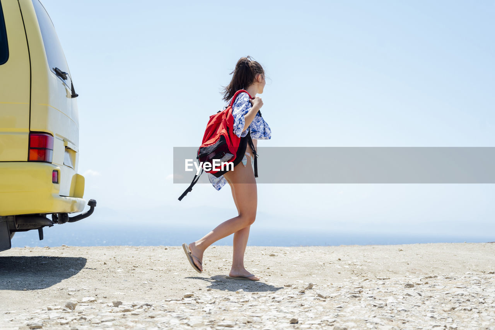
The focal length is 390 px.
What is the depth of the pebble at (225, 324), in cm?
213.7
